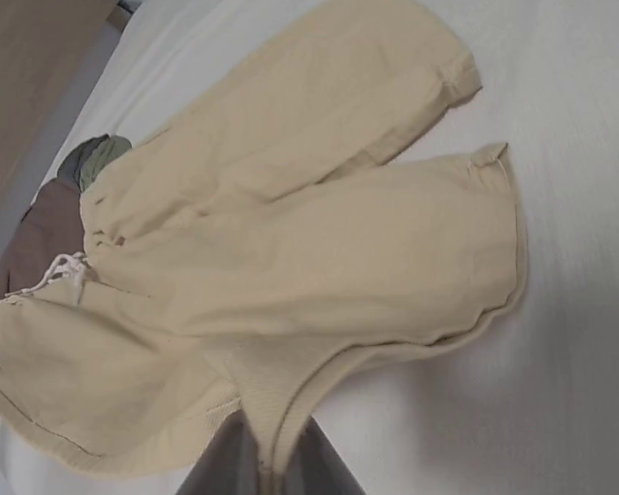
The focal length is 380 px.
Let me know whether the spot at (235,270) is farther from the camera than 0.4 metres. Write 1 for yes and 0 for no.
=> 0
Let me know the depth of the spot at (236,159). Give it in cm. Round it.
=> 30 centimetres
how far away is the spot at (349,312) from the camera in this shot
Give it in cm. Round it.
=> 19 centimetres
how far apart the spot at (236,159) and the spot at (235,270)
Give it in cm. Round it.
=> 11 centimetres
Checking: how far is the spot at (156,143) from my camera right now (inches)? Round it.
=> 16 inches
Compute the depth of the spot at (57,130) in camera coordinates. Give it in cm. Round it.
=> 98 centimetres
